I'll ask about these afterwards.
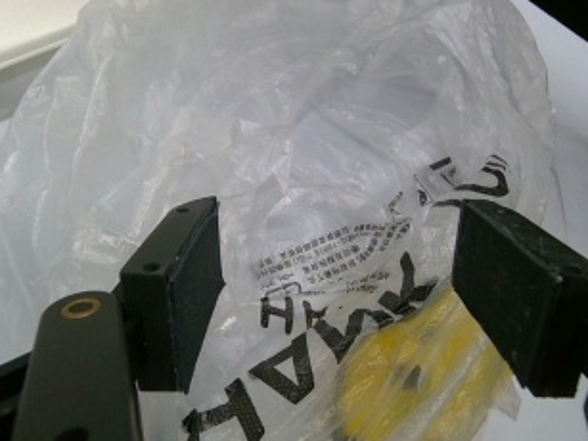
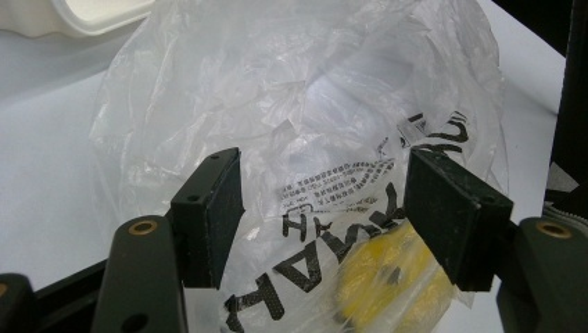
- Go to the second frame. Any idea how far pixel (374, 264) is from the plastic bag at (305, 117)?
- 10.8 cm
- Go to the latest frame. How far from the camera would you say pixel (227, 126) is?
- Approximately 19.3 cm.
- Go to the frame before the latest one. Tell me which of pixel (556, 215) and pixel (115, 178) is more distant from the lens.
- It would be pixel (556, 215).
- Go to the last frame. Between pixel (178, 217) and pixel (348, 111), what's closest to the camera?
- It's pixel (178, 217).
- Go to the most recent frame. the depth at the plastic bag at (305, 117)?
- Close to 21.1 cm.
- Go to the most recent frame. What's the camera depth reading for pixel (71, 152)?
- It's about 15.5 cm away.
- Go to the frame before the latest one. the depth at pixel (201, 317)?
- Its depth is about 9.2 cm.
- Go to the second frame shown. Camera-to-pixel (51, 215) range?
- Maybe 13.9 cm.
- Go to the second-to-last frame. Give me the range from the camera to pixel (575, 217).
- 29.2 cm.
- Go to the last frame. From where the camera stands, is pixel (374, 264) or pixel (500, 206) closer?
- Pixel (500, 206), I think.
